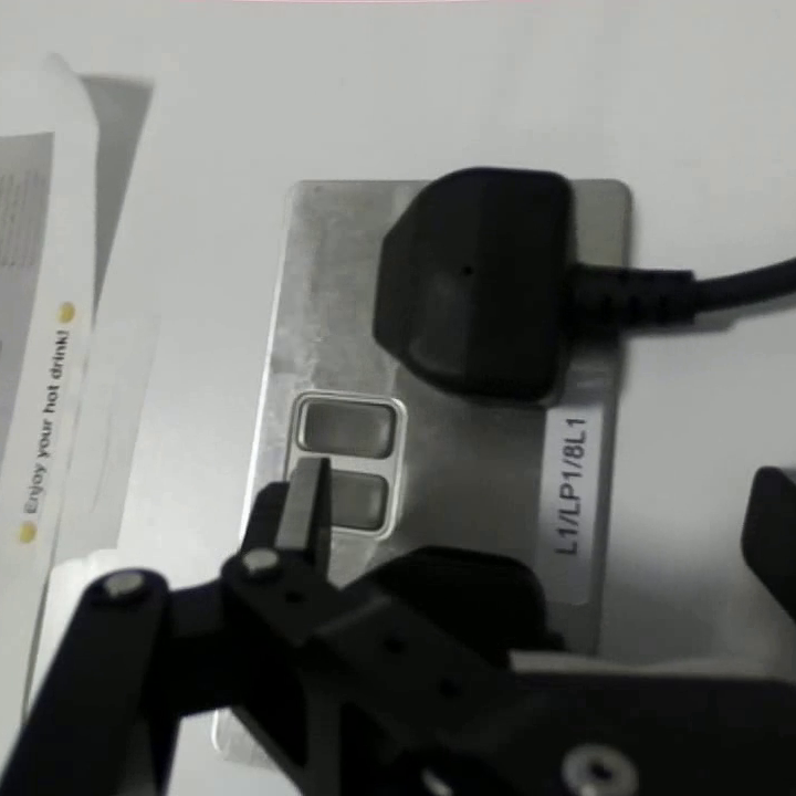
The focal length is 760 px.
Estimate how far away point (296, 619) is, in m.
0.100
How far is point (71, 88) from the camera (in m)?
0.218
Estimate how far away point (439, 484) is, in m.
0.181
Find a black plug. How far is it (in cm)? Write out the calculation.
Pixel: (489, 296)
Edge pixels: (452, 391), (573, 230)
Apparent span = sqrt((573 - 452)^2 + (391 - 230)^2) = 201 px
Actual span ≈ 4.3 cm
Distance = focal length * actual span / apparent span = 760 * 4.3 / 201 = 16.3 cm
